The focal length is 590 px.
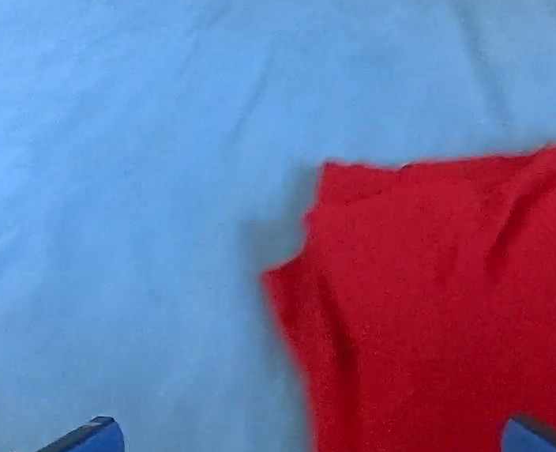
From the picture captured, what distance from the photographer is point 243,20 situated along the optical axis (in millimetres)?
500

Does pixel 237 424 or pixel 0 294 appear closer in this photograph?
pixel 237 424

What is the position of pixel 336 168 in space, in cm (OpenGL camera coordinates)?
(3.6, 3.6, -36.4)

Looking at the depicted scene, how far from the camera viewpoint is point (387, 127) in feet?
1.292

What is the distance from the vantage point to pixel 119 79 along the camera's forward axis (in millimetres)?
444

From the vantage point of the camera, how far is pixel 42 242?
334mm

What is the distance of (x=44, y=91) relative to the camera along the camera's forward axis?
0.439 metres

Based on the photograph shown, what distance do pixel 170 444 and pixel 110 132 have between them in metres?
0.232

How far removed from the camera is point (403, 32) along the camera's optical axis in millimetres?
482

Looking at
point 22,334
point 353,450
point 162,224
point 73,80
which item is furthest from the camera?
point 73,80

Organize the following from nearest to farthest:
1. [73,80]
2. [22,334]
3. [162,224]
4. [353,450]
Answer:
[353,450], [22,334], [162,224], [73,80]

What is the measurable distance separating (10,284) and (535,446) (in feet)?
0.960

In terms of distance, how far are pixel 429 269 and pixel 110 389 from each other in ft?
0.577

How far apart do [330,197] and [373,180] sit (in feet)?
0.100

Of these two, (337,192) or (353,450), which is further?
(337,192)

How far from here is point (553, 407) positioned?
0.248 m

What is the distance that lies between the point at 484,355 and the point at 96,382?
191 mm

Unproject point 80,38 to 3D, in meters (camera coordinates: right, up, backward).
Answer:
(-0.178, 0.171, -0.491)

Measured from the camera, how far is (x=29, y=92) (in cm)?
43.9

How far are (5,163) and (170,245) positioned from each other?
15.3 centimetres

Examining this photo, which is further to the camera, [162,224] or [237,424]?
[162,224]

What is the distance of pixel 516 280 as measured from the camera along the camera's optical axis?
0.300 meters

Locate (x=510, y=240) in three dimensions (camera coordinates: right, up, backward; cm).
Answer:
(13.3, -0.7, -31.9)
